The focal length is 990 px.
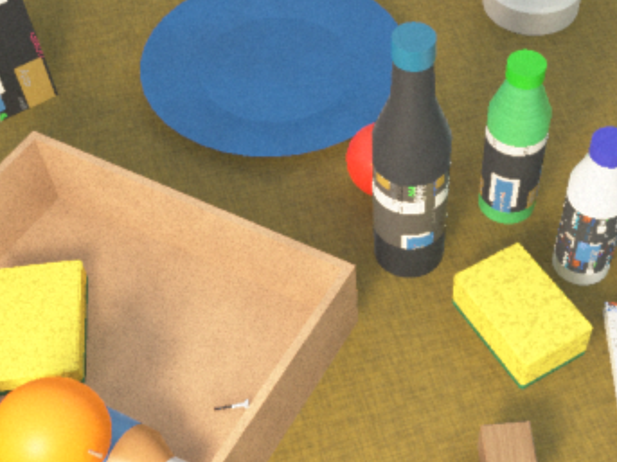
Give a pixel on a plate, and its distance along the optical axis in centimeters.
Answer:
(270, 65), 99.3 centimeters

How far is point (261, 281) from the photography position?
82.4cm

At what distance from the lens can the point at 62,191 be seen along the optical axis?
892 millimetres

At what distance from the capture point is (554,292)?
0.76 m

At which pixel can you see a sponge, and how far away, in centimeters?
(520, 315), 74.8 centimeters

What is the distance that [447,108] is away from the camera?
949mm

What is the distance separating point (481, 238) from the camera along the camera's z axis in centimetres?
84.8

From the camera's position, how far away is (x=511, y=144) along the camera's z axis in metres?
0.78

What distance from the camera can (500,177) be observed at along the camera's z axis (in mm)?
814

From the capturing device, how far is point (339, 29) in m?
1.02
